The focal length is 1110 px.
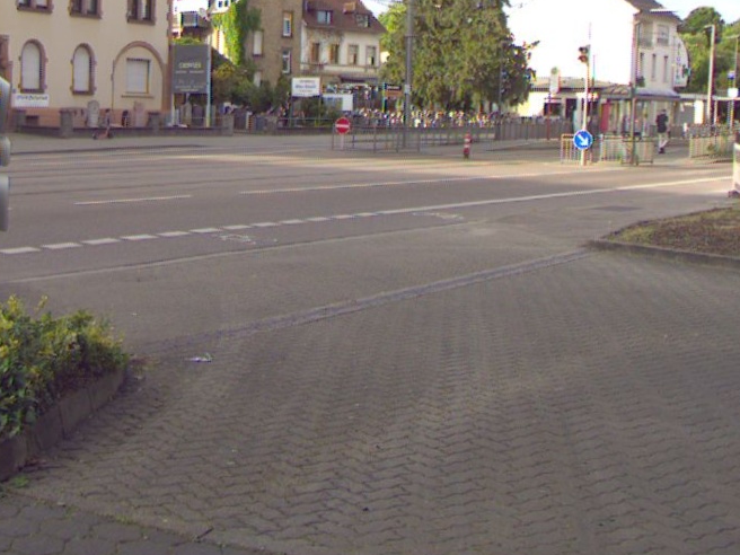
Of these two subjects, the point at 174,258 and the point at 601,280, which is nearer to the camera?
the point at 601,280

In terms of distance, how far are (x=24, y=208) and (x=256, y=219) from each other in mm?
3455

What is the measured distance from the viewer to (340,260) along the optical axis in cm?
1280

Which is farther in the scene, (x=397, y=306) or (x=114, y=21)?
(x=114, y=21)

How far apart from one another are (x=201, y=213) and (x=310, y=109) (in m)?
44.8

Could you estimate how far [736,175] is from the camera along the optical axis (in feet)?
79.9

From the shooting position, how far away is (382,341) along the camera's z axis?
8364mm

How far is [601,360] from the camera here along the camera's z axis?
7.93 m

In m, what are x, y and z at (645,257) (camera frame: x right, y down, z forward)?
(2.94, -0.26, 13.30)

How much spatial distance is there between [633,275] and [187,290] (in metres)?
4.51

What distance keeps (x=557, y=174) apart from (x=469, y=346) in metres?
21.3

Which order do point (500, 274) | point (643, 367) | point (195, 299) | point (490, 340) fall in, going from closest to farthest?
point (643, 367)
point (490, 340)
point (195, 299)
point (500, 274)

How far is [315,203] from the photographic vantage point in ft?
63.2

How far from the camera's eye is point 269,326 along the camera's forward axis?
28.8 feet

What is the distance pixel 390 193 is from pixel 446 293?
1105 cm

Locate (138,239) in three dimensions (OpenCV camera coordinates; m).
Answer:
(-2.89, -0.43, 13.68)

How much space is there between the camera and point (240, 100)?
60.8m

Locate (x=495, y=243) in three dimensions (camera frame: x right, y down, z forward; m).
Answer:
(1.50, -0.44, 14.67)

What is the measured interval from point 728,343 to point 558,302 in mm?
1753

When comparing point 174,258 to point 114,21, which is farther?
point 114,21

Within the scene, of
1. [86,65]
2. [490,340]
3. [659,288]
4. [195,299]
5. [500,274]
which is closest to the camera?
[490,340]

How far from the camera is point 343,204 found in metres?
19.4

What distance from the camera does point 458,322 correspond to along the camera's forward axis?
30.1 ft
